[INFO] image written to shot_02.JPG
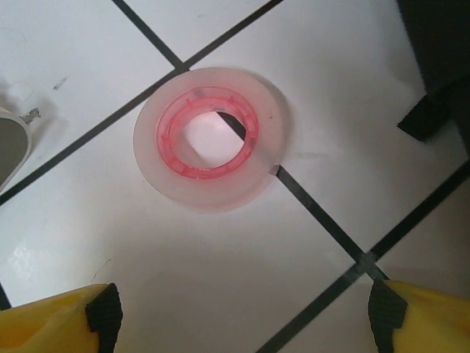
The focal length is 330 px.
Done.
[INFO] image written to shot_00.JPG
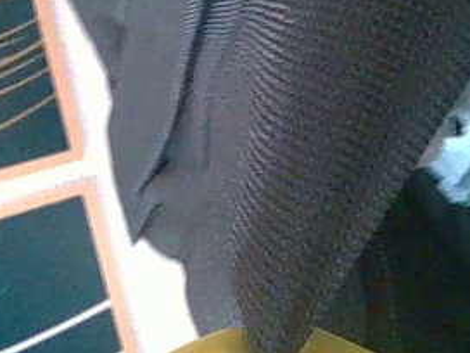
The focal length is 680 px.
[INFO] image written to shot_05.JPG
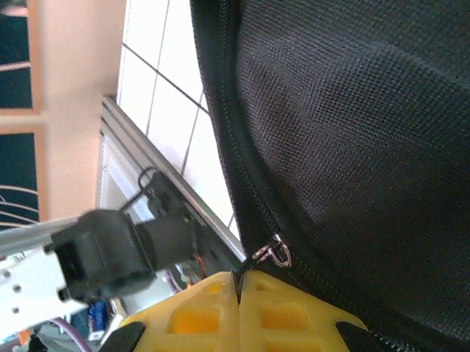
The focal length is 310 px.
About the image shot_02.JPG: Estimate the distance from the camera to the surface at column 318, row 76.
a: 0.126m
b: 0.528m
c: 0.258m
a
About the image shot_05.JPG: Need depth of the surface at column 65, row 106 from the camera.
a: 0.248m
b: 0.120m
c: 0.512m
c
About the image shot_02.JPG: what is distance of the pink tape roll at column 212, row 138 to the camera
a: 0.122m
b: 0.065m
a
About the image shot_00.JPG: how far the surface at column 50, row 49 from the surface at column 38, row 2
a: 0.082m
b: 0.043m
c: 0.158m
b
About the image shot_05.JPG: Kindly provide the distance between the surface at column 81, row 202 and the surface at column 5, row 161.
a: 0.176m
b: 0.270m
a
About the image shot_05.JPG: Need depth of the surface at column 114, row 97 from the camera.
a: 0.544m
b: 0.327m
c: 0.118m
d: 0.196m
a
